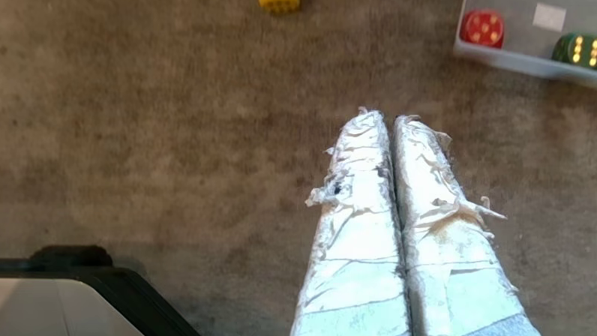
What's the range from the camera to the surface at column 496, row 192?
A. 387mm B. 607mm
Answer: B
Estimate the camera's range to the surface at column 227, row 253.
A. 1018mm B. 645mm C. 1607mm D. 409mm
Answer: B
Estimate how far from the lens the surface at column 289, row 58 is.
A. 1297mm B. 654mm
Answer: B
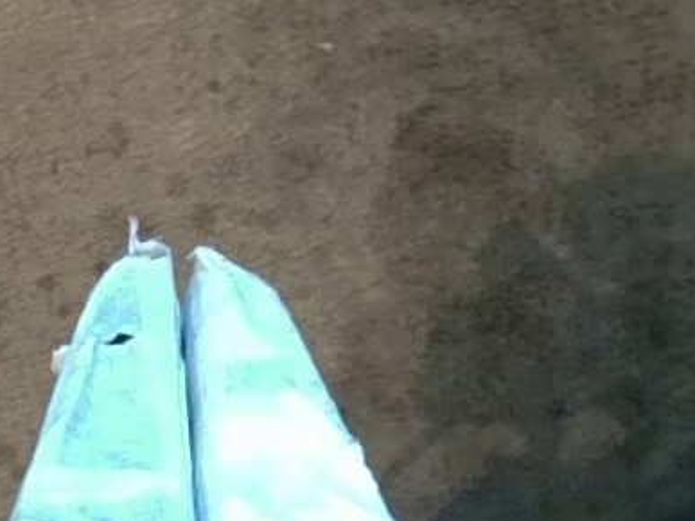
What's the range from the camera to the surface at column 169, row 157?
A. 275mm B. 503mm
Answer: B
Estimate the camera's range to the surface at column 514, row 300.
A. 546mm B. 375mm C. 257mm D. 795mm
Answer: A
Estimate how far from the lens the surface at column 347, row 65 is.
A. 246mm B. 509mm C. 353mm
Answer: B
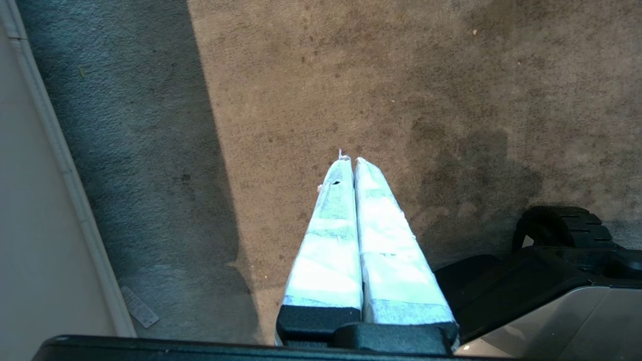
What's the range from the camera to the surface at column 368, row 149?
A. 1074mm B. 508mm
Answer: B
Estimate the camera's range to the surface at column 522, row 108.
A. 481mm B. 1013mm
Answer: A
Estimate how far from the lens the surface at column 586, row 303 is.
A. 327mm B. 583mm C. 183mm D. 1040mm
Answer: A
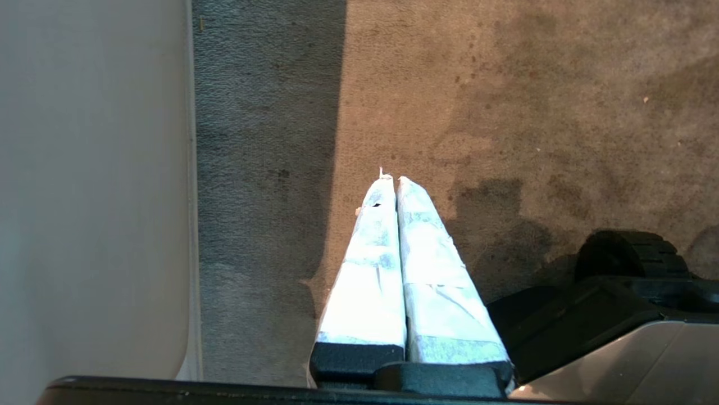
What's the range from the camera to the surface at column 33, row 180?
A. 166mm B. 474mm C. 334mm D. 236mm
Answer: A
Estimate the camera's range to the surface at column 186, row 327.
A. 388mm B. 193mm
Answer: A
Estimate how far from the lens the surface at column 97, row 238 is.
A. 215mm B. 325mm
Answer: A
